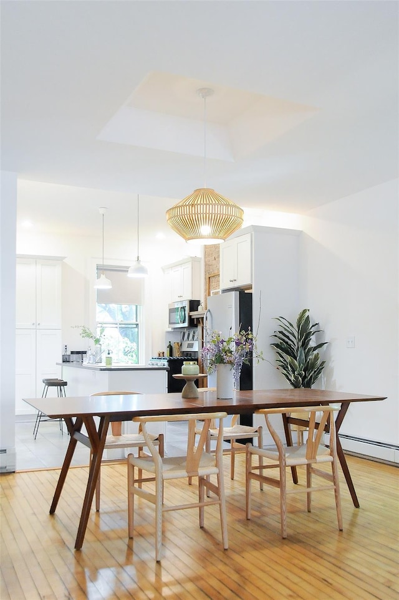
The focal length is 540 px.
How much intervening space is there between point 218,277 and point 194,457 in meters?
5.25

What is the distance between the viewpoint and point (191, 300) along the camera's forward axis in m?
8.62

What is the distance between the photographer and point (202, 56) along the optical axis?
2.96 m

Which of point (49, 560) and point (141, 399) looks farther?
point (141, 399)

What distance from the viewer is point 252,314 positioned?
629 cm

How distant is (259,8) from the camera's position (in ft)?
8.34

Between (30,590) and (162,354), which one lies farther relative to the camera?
(162,354)

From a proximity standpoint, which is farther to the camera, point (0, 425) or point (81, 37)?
point (0, 425)

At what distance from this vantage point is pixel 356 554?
294cm

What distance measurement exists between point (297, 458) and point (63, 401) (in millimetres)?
1558

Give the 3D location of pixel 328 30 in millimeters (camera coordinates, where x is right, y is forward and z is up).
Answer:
(653, 2727, 1370)

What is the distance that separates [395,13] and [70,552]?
10.7ft

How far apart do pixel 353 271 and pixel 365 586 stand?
145 inches

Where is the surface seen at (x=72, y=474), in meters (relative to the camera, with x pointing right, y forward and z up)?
(-1.12, 4.75, -1.54)

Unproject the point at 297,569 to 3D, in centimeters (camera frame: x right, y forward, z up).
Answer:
(50, 274, -138)

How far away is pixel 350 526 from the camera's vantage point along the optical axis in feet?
11.2

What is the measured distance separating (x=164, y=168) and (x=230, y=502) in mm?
2853

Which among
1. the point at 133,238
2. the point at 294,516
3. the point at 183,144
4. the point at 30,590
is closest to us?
the point at 30,590

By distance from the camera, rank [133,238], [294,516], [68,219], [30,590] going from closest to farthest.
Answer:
1. [30,590]
2. [294,516]
3. [68,219]
4. [133,238]

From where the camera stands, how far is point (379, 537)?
3.20 meters

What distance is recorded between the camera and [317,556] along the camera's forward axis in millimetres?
2906

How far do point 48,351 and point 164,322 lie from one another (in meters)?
2.18

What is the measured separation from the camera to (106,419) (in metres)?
3.12
